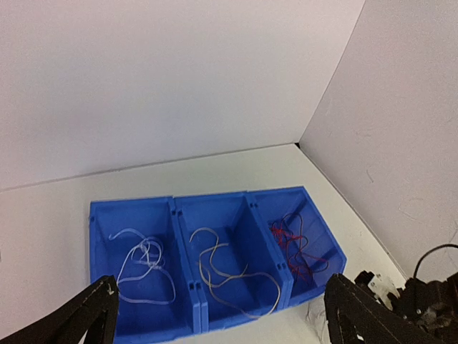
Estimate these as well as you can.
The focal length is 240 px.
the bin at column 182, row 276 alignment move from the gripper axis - 6.0 cm left and 20.9 cm down.
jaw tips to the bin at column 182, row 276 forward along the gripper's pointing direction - 18.0 cm.
